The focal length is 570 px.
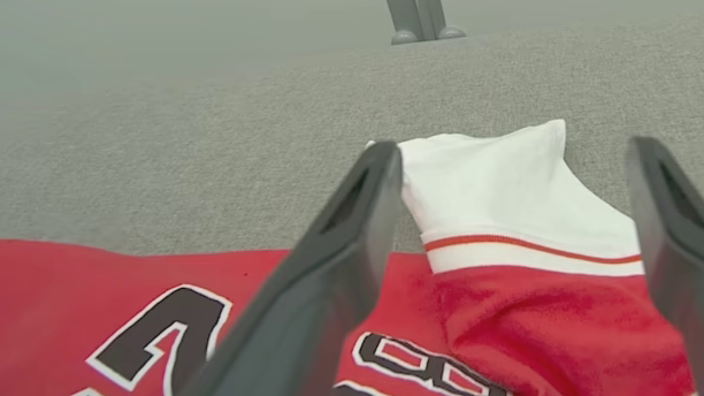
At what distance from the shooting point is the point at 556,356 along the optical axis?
0.20 meters

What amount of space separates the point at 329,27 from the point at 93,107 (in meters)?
0.37

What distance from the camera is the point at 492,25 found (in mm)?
734

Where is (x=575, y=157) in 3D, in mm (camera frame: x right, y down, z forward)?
(124, -21, 301)

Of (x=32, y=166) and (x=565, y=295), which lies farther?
(x=32, y=166)

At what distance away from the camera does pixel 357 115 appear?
1.307ft

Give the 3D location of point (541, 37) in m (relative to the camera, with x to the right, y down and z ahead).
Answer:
(0.151, -0.129, 0.432)

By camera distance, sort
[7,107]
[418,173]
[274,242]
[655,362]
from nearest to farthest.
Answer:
[655,362], [418,173], [274,242], [7,107]

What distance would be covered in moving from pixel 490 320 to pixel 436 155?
0.09 metres

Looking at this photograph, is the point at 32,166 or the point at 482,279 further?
the point at 32,166

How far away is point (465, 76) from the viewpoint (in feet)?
1.33

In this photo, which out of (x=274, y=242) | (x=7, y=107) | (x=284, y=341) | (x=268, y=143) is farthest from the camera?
(x=7, y=107)

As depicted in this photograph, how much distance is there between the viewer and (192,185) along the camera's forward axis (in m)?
0.39

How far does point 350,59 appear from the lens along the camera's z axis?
481 millimetres

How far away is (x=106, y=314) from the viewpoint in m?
0.26

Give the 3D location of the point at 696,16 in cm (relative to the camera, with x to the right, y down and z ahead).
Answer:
(27.6, -14.3, 39.7)

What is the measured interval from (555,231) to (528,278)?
0.03 meters

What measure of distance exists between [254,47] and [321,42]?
0.10 m

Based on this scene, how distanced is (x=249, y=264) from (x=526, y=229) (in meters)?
0.14

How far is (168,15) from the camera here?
0.87 m

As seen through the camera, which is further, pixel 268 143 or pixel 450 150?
pixel 268 143

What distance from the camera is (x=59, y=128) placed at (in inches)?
20.53

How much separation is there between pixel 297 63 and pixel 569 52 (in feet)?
0.76
